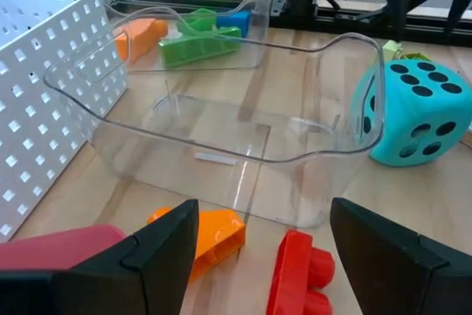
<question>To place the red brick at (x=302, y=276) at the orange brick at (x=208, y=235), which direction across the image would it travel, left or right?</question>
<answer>left</answer>
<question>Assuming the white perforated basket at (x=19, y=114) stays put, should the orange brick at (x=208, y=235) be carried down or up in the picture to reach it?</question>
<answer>up</answer>
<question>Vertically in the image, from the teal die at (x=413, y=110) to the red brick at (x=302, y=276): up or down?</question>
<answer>down</answer>
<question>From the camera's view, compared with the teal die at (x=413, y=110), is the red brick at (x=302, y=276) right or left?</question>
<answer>left</answer>
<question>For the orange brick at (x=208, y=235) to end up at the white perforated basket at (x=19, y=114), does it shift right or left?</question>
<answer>left</answer>
